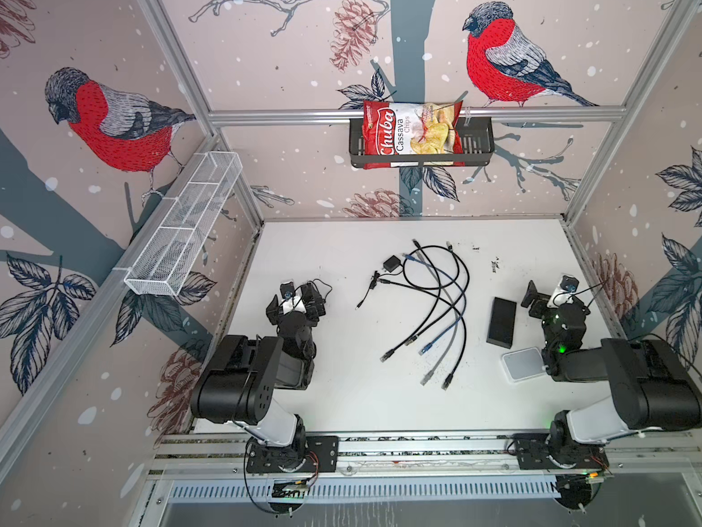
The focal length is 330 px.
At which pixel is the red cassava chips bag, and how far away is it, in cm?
(389, 128), 90.8 cm
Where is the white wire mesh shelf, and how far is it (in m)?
(164, 260), 0.724 m
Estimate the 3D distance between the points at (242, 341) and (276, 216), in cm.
81.5
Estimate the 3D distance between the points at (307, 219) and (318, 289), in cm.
39.6
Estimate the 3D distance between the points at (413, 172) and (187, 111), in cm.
69.7
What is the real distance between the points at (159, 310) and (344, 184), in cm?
67.5
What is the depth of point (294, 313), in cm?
72.8
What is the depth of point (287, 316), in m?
0.721
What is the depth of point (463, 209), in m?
1.273
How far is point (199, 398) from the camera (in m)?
0.452
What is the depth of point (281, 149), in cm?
108.3
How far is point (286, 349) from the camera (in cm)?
71.2
